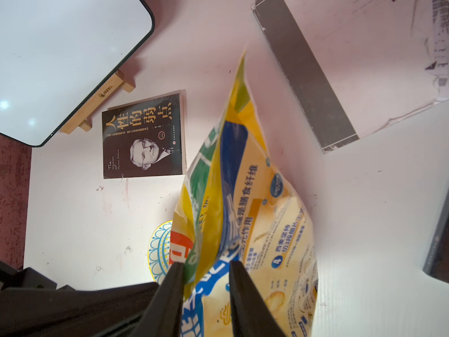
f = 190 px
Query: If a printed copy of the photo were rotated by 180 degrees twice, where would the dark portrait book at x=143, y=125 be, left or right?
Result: Left.
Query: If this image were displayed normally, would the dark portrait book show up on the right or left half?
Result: Left.
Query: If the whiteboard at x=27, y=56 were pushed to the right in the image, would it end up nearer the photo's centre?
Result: Yes.
